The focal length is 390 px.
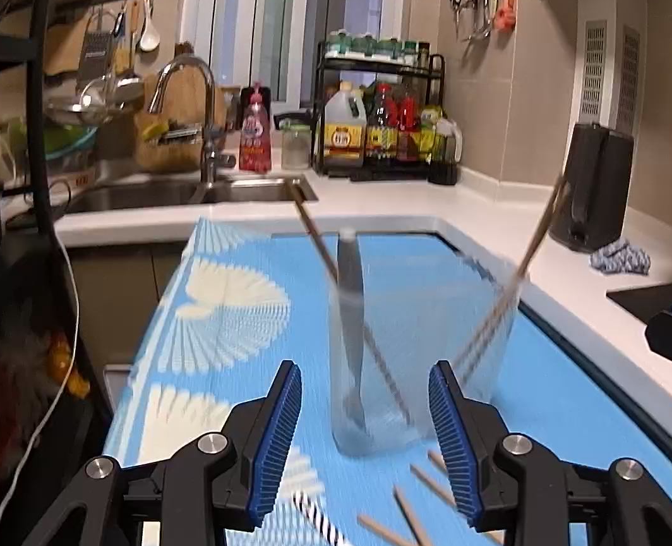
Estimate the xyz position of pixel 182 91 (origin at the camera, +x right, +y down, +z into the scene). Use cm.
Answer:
(-47.5, -54.5, 102.1)

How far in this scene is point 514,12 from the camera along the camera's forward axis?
2.394ft

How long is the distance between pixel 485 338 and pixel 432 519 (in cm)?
14.6

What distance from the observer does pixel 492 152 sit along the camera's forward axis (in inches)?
36.57

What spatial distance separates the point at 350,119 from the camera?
3.511ft

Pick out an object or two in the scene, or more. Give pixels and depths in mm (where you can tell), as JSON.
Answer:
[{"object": "white spoon", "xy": [348, 304], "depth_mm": 242}, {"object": "clear plastic cup", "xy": [417, 354]}, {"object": "striped handle", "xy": [318, 521], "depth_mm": 237}, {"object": "blue patterned mat", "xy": [240, 316], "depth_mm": 482}]

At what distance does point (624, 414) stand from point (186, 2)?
1518mm

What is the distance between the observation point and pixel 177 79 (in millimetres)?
1016

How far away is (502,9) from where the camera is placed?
2.451 ft

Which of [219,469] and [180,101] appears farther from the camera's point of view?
[180,101]

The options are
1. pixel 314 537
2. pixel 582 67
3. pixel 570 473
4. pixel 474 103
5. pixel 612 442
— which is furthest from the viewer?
pixel 474 103

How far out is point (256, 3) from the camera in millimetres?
1101

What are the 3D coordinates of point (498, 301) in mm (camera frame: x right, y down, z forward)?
(120, 21, 271)

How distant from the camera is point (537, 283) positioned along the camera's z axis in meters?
0.50

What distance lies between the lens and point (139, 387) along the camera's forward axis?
331 mm

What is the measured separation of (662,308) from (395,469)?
1.538 ft

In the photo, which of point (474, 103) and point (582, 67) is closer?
point (582, 67)

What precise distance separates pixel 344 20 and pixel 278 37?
241 mm
